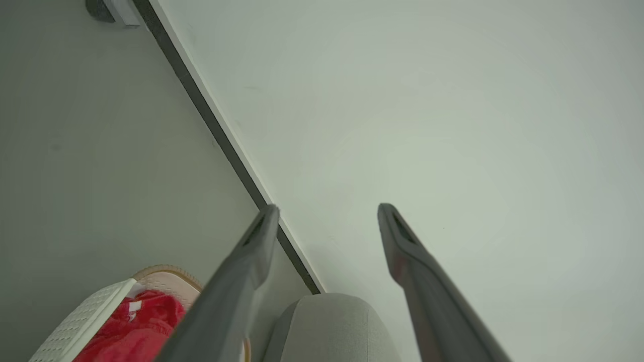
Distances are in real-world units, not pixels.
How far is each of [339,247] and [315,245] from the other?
0.095m

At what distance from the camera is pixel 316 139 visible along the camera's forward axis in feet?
2.383

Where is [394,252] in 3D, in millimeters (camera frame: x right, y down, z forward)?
(25, 21, 86)

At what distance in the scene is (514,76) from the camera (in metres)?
0.565

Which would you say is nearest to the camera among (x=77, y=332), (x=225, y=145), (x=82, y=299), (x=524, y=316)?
(x=77, y=332)

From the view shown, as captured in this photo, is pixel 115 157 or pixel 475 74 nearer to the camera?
pixel 115 157

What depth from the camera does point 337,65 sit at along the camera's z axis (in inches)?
24.40

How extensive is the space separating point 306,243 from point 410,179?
450 mm

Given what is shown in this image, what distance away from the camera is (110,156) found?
477mm

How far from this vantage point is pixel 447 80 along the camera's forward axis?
0.596m

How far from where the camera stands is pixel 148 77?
1.982ft

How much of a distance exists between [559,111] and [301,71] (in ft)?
2.156

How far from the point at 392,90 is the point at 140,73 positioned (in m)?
0.629

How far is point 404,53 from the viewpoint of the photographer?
0.582 m

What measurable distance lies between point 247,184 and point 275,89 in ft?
1.091

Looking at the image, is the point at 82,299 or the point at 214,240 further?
the point at 214,240

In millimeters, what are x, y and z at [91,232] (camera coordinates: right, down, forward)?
(-407, 71, 415)

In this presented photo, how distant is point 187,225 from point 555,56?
955 mm

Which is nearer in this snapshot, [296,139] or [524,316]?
[296,139]

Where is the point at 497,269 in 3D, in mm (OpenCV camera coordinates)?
(622, 276, 854)

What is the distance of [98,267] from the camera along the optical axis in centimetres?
41.1

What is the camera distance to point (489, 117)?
62.1 cm

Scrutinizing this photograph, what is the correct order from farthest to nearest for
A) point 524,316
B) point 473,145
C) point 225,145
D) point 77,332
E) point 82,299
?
point 524,316, point 225,145, point 473,145, point 82,299, point 77,332
